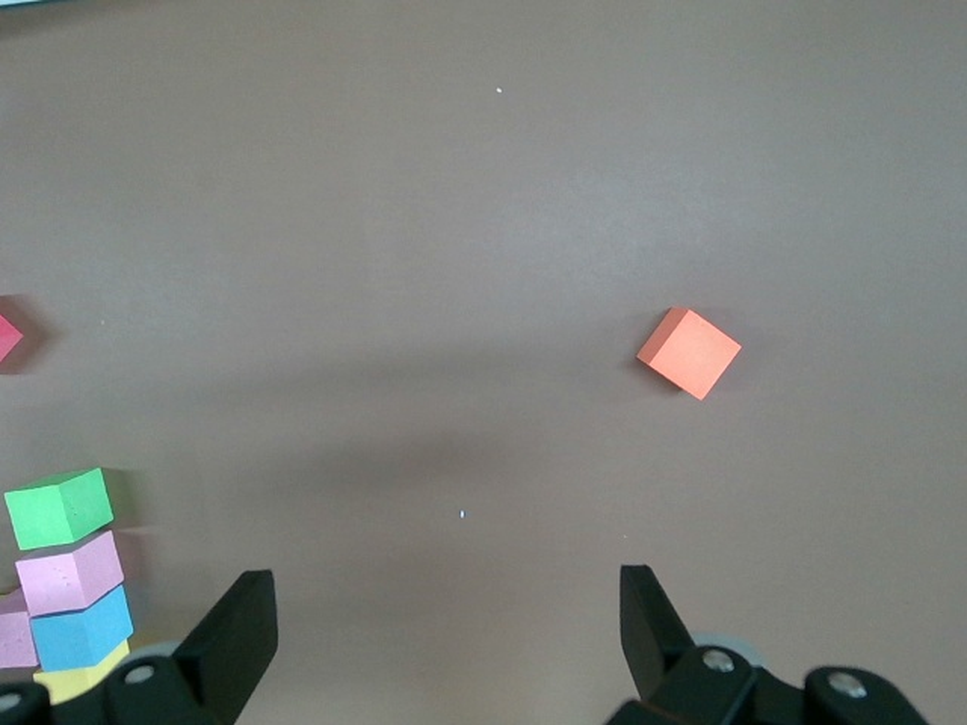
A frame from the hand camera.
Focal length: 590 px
### Is the tool tip left of the orange cube at column 689, row 351? True or false?
True.

### Which way, up or down in the wrist camera picture, should the jaws move so they point straight at the orange cube at column 689, row 351? Tell me briefly.
Camera frame says up.

### Compute the distance along the gripper's forward axis from the finger tips to the orange cube at column 689, row 351. Tell me briefly.
The orange cube at column 689, row 351: 37.2 cm.

